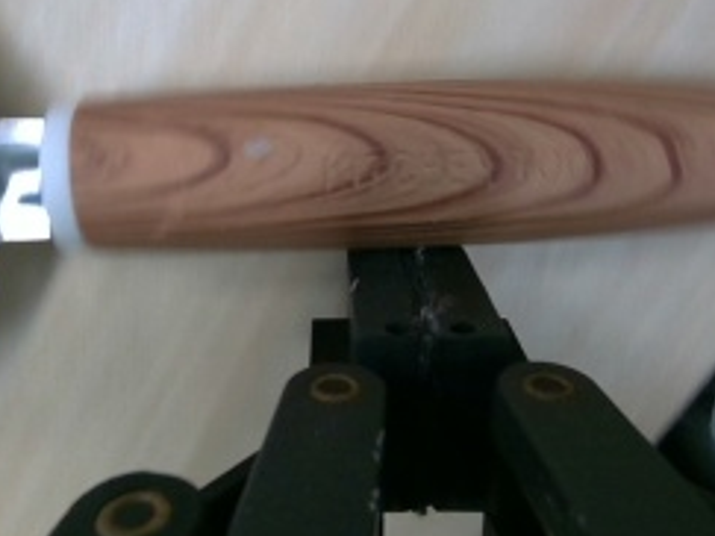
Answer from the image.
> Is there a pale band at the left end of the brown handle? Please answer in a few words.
Yes, there is.
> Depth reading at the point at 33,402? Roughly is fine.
The distance between the lens and the point at 33,402 is 17 centimeters.
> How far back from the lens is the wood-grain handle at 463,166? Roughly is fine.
The wood-grain handle at 463,166 is at a depth of 12 centimeters.
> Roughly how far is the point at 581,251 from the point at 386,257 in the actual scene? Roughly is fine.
The Euclidean distance from the point at 581,251 to the point at 386,257 measures 6 centimeters.
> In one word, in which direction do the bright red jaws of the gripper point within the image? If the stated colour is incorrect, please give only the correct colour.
Black
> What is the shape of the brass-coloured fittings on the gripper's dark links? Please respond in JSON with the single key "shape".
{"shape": "ring"}
